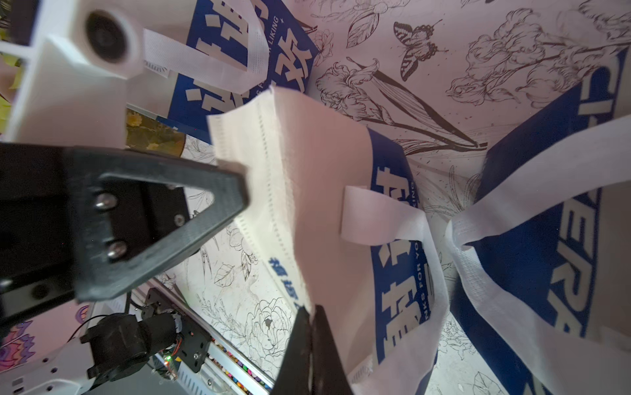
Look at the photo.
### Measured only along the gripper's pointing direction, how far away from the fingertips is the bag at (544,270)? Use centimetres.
about 4 cm

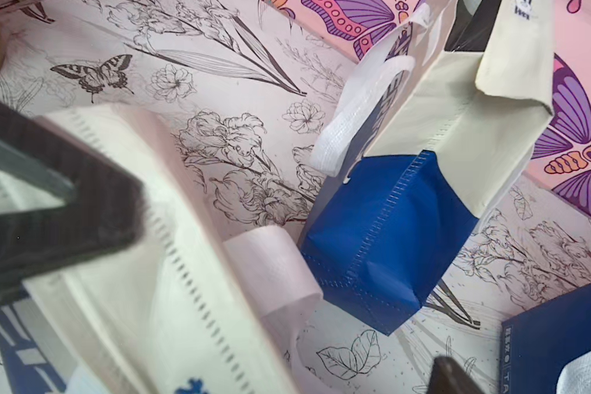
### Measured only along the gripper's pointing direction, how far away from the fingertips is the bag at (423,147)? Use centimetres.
about 18 cm

